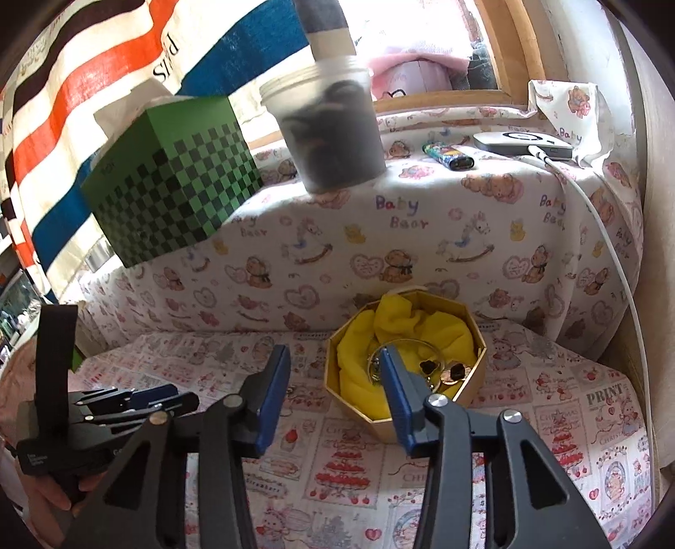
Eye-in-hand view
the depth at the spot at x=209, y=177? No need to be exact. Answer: 20 centimetres from the camera.
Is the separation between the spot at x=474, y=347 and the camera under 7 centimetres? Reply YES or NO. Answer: NO
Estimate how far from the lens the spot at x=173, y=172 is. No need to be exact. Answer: It's roughly 16 centimetres from the lens.
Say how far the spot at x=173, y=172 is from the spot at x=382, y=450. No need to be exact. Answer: Approximately 26 centimetres.
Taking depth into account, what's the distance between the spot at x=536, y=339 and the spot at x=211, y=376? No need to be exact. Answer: roughly 35 centimetres
